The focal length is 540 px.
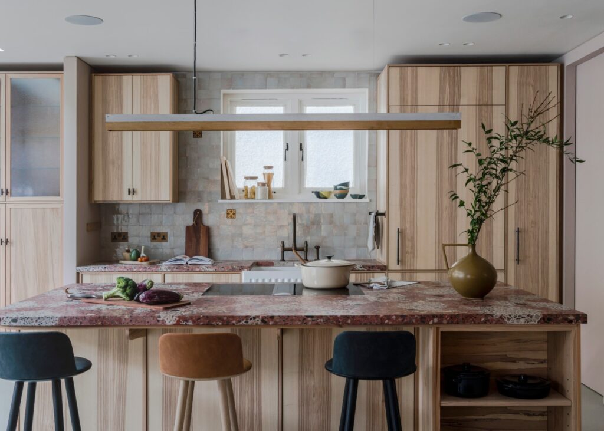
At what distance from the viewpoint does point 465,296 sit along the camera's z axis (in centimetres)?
270

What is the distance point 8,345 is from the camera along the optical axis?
2.13 meters

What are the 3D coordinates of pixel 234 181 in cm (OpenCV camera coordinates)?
(-63, -32, 508)

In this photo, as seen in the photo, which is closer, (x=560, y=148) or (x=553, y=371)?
(x=553, y=371)

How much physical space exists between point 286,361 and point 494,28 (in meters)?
2.76

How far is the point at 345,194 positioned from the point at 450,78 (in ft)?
4.42

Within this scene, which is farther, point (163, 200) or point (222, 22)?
point (163, 200)

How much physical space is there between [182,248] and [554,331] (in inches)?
133

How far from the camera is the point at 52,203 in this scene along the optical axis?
4.58 meters

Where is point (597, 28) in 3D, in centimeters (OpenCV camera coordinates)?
(207, -131, 379)

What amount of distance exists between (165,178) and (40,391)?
7.73 feet

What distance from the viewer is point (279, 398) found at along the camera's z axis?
2.68m

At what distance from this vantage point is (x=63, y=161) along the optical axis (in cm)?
456

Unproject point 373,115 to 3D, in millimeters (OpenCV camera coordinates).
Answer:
(351, -495, 2670)

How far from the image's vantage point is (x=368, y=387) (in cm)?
269

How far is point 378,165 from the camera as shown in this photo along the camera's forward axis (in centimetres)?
491

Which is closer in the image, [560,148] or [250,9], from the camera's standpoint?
[250,9]

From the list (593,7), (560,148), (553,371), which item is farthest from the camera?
(560,148)

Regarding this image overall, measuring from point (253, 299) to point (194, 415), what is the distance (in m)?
0.64

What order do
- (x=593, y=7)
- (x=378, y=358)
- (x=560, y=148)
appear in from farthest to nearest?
(x=560, y=148)
(x=593, y=7)
(x=378, y=358)

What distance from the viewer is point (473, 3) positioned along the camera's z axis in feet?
11.1

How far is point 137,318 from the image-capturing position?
2340 mm

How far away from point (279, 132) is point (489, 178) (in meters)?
1.93
